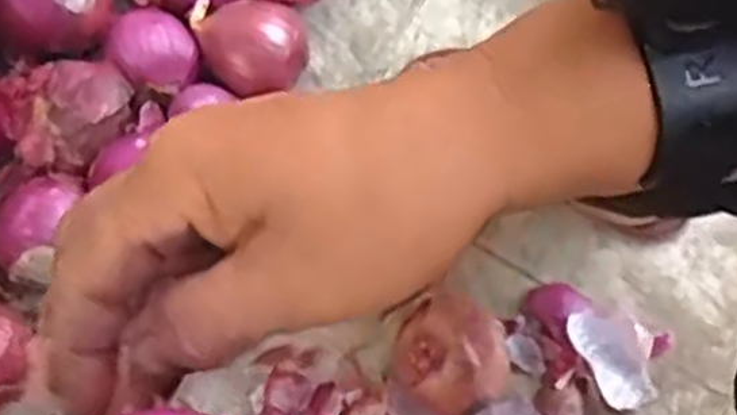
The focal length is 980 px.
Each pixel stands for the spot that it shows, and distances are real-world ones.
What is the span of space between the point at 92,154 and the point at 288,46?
0.166 meters

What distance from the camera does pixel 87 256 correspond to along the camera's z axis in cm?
25.3

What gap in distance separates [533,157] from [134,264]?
104 mm

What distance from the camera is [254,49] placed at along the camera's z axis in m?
0.752

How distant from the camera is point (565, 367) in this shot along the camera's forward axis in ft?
2.444

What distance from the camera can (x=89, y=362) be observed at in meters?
0.264

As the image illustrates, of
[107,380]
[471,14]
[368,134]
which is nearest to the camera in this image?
[368,134]

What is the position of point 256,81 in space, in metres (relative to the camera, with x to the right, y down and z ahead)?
(-0.085, -0.096, 0.760)

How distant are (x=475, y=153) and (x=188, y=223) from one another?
7.3cm

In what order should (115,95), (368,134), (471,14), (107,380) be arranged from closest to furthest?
(368,134)
(107,380)
(115,95)
(471,14)

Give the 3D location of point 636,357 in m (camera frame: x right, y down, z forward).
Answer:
(0.205, 0.115, 0.740)

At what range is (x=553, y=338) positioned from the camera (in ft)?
2.457

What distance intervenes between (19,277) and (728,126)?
61.0 cm

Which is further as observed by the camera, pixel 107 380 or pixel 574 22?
pixel 107 380

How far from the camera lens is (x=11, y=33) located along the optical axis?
2.453ft

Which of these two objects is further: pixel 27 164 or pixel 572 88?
pixel 27 164

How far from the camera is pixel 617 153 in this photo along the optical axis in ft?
0.792

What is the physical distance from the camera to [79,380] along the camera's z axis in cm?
26.5

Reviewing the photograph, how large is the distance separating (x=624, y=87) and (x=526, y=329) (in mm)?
530

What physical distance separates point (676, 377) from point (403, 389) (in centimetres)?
21.5

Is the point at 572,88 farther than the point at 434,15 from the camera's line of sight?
No

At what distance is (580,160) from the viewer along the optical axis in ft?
0.788

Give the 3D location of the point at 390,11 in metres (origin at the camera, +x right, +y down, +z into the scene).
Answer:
(0.018, -0.162, 0.820)
